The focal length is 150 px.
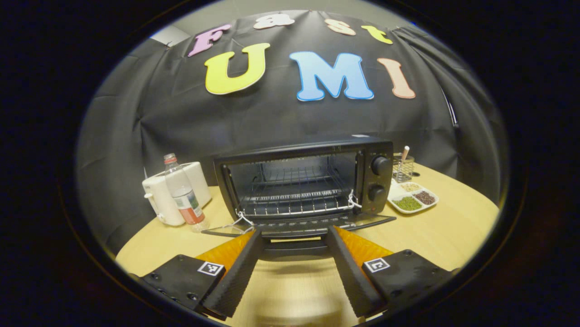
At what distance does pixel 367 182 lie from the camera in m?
0.254

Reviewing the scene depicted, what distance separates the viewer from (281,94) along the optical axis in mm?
530

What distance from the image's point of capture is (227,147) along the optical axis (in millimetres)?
585

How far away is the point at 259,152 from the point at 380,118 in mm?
589

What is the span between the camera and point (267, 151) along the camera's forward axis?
24.5 centimetres

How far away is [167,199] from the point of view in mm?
291

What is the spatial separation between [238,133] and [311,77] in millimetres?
423

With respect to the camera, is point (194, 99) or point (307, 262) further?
point (194, 99)

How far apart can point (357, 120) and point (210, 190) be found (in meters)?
0.751

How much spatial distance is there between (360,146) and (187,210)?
0.419 metres

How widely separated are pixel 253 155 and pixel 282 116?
1.213 ft

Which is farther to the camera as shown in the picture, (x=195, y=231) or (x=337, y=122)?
(x=337, y=122)

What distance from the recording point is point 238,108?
543mm

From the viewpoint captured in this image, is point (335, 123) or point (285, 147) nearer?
point (285, 147)

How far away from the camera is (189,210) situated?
0.288m

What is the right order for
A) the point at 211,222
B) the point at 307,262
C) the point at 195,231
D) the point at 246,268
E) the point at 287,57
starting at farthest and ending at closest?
1. the point at 287,57
2. the point at 211,222
3. the point at 195,231
4. the point at 307,262
5. the point at 246,268

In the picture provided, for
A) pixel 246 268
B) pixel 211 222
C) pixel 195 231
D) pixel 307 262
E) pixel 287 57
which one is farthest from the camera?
pixel 287 57

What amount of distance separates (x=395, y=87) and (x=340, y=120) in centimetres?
42.4

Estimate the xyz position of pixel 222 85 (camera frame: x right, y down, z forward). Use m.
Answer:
(-0.303, -0.416, 0.503)

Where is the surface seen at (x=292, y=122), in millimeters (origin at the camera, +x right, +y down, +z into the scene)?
(12, -202, 556)

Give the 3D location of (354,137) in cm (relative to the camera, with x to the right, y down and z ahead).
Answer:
(14.2, -7.3, 28.9)

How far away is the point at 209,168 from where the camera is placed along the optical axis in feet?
2.011

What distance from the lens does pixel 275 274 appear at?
0.598ft
